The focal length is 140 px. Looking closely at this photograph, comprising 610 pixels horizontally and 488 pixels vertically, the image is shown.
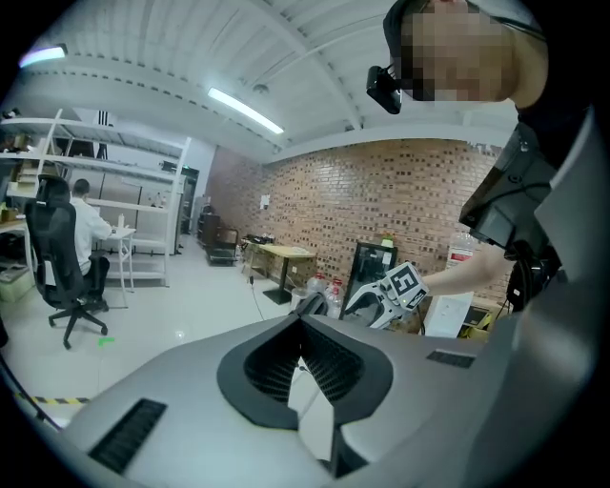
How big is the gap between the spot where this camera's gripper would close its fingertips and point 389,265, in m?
1.32

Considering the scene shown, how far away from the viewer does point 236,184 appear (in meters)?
3.99

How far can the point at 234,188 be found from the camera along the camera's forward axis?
403.8 centimetres

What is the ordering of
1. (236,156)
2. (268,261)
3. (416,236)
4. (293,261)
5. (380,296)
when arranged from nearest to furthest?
(380,296) → (416,236) → (293,261) → (268,261) → (236,156)

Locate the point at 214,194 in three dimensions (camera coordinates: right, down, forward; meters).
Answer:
(-3.474, -1.817, 5.215)

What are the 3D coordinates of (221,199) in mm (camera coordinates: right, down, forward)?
(-2805, -1422, 4657)

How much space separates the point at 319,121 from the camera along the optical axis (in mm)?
2007

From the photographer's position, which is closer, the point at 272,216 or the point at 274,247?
the point at 274,247

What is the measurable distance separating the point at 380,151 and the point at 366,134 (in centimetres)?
37.6

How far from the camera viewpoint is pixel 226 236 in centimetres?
367.9

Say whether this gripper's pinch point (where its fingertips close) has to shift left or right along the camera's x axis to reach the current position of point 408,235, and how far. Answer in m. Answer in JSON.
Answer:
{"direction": "right", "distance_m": 1.198}

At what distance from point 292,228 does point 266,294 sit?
1.17m

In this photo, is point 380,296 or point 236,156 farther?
point 236,156

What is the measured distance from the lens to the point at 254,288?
7.206 ft

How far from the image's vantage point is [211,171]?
614.1cm

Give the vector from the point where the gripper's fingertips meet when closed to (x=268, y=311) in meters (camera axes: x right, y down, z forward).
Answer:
(-0.407, 0.838, 1.544)

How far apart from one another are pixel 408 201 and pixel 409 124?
3.700ft

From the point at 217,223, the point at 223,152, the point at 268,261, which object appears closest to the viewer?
the point at 268,261

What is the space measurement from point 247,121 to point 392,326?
12.736 feet

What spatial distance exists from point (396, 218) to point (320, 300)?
1.25m

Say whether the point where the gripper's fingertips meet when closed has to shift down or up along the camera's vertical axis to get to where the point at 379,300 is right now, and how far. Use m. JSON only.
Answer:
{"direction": "down", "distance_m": 0.095}

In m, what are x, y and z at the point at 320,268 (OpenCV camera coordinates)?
(0.297, 0.424, 2.076)

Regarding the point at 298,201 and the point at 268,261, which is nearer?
the point at 298,201

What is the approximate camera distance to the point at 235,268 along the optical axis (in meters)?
2.88

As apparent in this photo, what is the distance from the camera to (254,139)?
257.5 centimetres

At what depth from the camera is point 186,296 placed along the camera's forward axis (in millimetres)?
1445

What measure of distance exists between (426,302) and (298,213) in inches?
84.98
